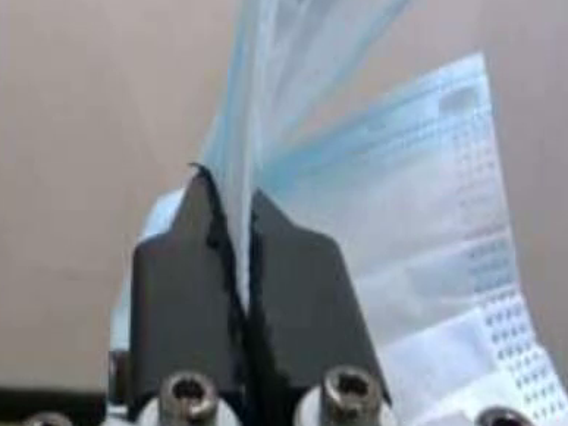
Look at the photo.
When pixel 548,90 and pixel 298,345 are compared by distance to the camera, the closer is pixel 298,345.
Of pixel 34,238 and pixel 551,243, the more distant from the viewpoint is pixel 551,243.
Measured point to point, pixel 551,243 and pixel 430,37 are 1.2 ft apart.
The distance between the lens and pixel 556,106 is 4.3 ft.
From the viewpoint of this photo, pixel 125,8 is 3.6 ft away.
Pixel 430,37 has a depth from the camera of 4.0 ft.
